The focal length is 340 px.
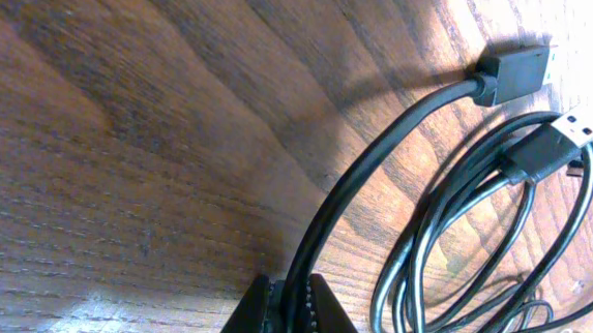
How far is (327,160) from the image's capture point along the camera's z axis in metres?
0.09

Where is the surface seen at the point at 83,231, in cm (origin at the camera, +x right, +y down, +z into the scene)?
(-3.9, 1.2, 6.0)

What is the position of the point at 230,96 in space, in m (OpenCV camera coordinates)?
(-0.013, -0.013, 0.064)

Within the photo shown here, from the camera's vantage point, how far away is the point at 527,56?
10.8 cm

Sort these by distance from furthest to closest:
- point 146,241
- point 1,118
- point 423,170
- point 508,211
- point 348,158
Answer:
point 508,211, point 423,170, point 348,158, point 146,241, point 1,118

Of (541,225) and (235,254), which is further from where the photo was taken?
(541,225)

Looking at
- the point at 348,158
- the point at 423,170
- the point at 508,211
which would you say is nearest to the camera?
the point at 348,158

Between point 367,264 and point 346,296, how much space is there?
0.01m

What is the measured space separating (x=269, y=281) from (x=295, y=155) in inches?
1.43

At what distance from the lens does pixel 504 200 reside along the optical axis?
0.17m

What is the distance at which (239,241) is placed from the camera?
8.2 cm

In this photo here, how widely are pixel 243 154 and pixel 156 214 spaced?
2.1 cm

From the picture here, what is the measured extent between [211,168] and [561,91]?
154 mm

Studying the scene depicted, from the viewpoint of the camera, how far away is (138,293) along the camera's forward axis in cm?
7.3

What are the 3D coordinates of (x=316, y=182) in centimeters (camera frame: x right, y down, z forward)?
(0.5, 0.4, 8.8)

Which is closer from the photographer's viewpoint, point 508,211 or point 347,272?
point 347,272

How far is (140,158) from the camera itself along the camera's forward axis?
0.06 metres

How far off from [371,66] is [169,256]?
2.50 inches

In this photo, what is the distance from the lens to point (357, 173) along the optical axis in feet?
0.28

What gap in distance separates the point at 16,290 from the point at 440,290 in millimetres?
176

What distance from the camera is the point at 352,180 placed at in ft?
0.28

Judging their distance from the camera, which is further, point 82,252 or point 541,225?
point 541,225

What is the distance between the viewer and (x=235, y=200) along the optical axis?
0.249 feet
